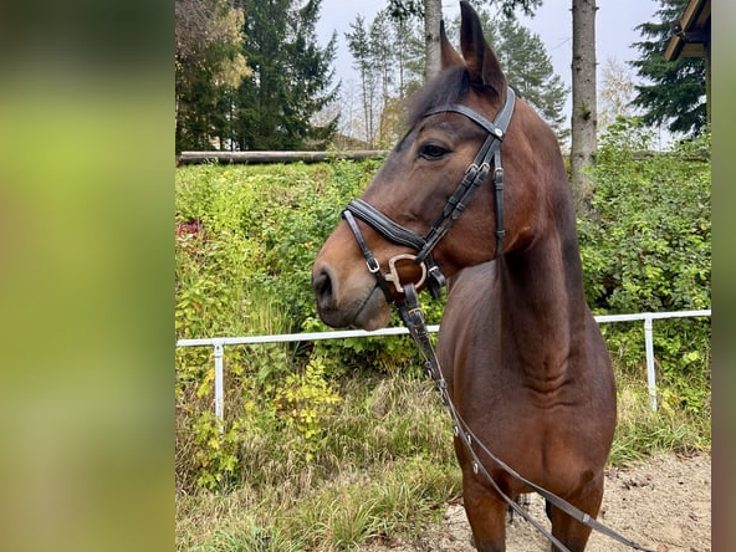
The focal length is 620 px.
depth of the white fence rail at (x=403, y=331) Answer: 396.0 centimeters
